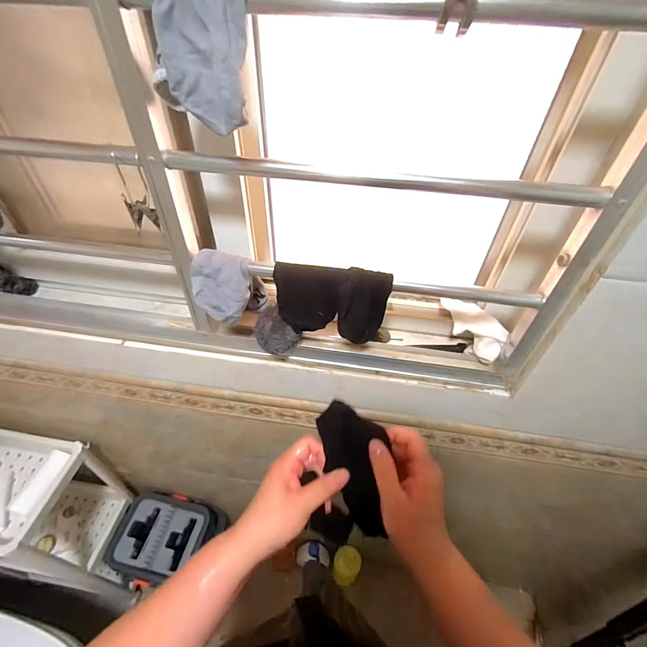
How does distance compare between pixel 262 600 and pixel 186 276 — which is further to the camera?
pixel 262 600

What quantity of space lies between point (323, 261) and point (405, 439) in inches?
16.21

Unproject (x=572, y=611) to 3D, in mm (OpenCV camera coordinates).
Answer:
(784, 904, 1086)

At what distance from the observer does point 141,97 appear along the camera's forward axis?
31.2 centimetres

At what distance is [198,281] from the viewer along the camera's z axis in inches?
17.48

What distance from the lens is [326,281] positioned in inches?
16.40

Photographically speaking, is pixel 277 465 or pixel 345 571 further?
pixel 345 571

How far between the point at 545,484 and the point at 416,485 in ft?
1.843

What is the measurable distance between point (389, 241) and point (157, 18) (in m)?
0.466

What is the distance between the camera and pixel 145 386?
641mm

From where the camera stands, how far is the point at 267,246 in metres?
0.573

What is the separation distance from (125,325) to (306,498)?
407mm

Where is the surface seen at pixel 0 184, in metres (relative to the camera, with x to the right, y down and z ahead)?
(-0.506, -0.217, 0.542)

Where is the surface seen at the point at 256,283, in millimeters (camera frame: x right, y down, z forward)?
(-97, -58, 496)

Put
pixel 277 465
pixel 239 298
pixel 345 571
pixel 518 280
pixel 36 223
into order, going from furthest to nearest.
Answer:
1. pixel 345 571
2. pixel 36 223
3. pixel 518 280
4. pixel 239 298
5. pixel 277 465

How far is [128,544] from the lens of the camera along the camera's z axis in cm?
96.8

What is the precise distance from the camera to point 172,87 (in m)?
0.284

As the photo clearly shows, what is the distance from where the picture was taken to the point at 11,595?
103.1cm

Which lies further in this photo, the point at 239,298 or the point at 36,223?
the point at 36,223

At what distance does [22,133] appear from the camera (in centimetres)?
52.0

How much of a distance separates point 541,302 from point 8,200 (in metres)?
0.796

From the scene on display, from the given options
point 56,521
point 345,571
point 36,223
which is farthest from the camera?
point 345,571

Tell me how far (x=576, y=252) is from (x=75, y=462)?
1.012m
